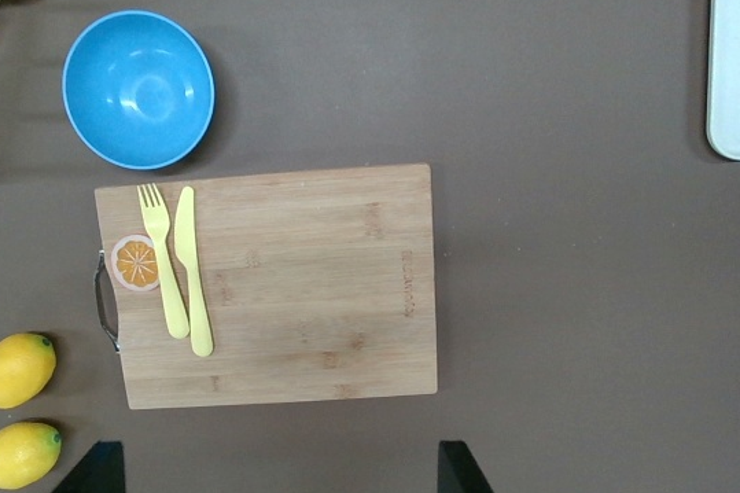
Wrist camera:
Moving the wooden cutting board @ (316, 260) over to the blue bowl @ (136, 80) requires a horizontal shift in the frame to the left.
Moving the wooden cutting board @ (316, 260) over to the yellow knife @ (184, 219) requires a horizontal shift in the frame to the left.
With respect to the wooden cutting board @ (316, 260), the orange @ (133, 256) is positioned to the left in the frame.
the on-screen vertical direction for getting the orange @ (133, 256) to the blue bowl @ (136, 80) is up
